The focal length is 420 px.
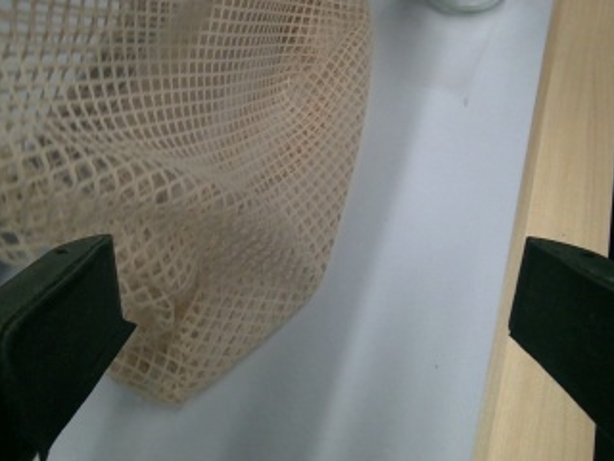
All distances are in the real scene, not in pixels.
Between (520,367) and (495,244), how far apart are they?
0.059 meters

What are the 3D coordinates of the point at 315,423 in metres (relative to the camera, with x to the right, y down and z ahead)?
(0.004, 0.085, 0.184)

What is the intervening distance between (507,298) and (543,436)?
0.062 m

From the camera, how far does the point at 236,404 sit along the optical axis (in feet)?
0.624

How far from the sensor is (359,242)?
0.219 meters

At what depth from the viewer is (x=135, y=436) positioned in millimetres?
187

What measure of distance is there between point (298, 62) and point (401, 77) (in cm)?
6.6

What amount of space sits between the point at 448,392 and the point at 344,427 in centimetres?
4.8

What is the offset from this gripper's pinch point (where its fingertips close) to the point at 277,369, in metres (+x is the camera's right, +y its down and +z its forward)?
(-0.016, 0.058, 0.082)

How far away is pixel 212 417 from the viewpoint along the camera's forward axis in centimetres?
18.8

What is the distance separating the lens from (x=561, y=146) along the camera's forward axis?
25.3 centimetres

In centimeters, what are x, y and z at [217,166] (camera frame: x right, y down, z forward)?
(-4.9, -3.5, 22.5)

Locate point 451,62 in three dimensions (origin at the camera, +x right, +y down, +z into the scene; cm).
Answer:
(9.1, -10.6, 26.8)

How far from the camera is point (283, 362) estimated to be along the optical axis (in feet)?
0.648

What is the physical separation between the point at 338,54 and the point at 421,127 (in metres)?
0.073

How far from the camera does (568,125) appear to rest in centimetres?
25.9

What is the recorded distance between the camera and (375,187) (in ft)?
0.764

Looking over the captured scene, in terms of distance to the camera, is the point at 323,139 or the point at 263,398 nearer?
the point at 263,398

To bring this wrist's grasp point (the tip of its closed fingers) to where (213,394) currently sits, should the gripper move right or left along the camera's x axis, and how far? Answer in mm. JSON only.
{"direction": "left", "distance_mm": 45}

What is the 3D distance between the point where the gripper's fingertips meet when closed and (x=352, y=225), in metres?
0.112

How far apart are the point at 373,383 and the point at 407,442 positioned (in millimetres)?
27

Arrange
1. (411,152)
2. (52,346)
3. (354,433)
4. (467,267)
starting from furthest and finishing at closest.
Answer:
(411,152)
(467,267)
(354,433)
(52,346)

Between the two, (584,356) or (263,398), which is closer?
(584,356)

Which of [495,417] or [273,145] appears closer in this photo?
[495,417]

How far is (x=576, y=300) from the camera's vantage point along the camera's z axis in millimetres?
80

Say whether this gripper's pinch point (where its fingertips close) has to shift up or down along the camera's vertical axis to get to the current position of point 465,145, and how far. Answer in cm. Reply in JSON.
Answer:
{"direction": "up", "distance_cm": 5.6}

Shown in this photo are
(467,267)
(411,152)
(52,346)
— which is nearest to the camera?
(52,346)
